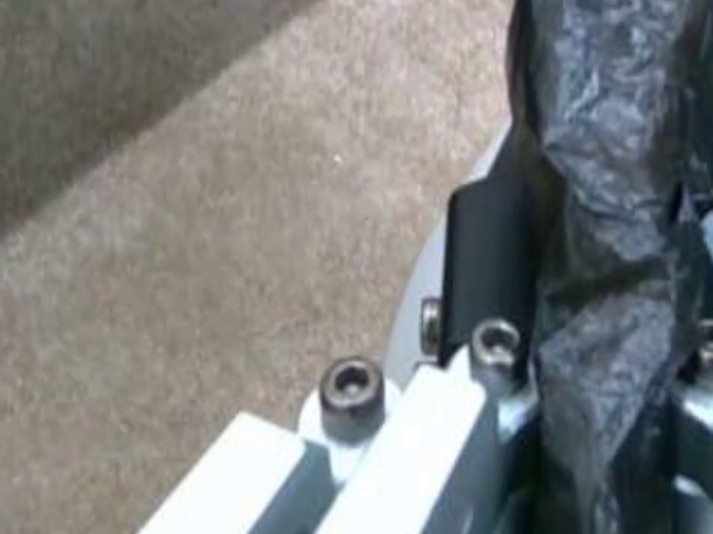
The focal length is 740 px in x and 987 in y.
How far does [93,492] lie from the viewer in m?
0.424

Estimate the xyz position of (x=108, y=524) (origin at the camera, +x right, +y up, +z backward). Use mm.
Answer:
(-125, -98, -421)

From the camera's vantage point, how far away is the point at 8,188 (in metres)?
0.473

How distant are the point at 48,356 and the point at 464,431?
401mm

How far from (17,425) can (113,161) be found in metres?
0.127

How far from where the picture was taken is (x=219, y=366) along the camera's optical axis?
17.84 inches

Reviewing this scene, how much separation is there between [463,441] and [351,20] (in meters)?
0.489

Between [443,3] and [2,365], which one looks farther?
[443,3]

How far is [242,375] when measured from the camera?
453 millimetres

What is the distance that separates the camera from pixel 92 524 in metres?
0.420

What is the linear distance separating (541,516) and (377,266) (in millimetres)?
390

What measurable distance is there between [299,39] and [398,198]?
11.6cm

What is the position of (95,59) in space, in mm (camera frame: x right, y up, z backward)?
(-167, 104, -509)

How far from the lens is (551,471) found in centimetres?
9.4

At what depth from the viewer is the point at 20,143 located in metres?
0.482

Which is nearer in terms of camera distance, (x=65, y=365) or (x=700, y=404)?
(x=700, y=404)

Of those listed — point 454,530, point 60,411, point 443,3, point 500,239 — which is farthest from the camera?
point 443,3

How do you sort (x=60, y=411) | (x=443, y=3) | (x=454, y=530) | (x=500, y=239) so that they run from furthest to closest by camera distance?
(x=443, y=3), (x=60, y=411), (x=500, y=239), (x=454, y=530)

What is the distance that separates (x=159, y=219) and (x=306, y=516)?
0.407m

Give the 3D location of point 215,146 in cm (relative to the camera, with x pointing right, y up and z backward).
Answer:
(-8.9, 6.0, -49.8)

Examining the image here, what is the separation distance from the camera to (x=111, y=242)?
1.541ft

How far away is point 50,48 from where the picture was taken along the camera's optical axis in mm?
507
